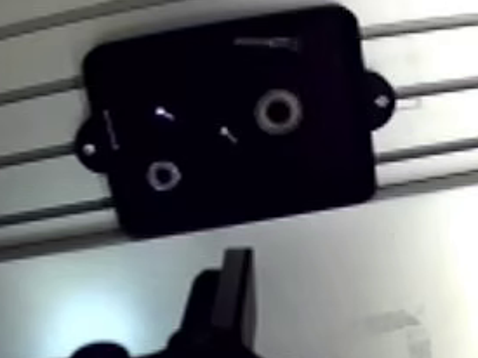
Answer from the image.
Q: Before the grasp: does the black tray fit within a 30 centimetres grip aperture?
A: Yes
Q: what's the real distance the black tray at x=315, y=172 to the bearing at x=277, y=113
A: 5.4 centimetres
Q: How long does the black tray measure from end to end?
A: 24.3 centimetres
